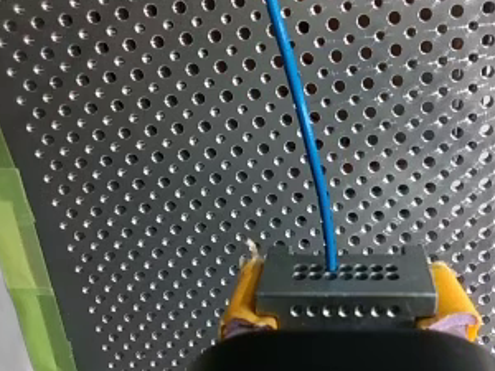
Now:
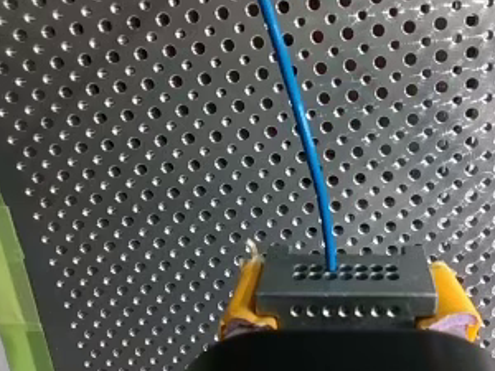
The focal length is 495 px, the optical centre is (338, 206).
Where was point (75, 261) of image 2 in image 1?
[92, 247]
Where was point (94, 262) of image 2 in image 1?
[112, 248]
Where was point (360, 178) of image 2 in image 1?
[374, 166]
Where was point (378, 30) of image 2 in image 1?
[394, 17]
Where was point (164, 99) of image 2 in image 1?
[180, 87]
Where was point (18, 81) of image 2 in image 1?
[37, 69]
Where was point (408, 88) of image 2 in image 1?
[423, 75]
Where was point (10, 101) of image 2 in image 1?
[29, 89]
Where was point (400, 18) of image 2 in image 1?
[416, 6]
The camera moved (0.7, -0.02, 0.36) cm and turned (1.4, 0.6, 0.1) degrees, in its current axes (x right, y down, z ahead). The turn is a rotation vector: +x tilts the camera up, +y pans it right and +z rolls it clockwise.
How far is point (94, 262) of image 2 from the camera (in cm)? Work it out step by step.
Match in image 1: (112, 248)
Lens distortion: small
Corrected for the turn = (112, 248) rotated by (-1.4, -0.6, -0.1) degrees = (105, 261)
Shift in x = 105 − 94 = 11 px
Pixels from centre = 105 − 338 = -233 px
Depth = (focal length × move right − pixels from centre × move ahead) / shift = (495 × 0.7 − (-233) × 0.36) / 11 = (346.5 − (-83.88)) / 11 = 430.38 / 11 = 39.1 cm
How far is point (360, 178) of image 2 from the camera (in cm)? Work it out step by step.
Match in image 1: (374, 166)
Lens distortion: small
Corrected for the turn = (374, 166) rotated by (-1.4, -0.6, -0.1) degrees = (369, 178)
Shift in x = 369 − 360 = 9 px, too small to triangulate
Depth by eye ≈ 37.1 cm
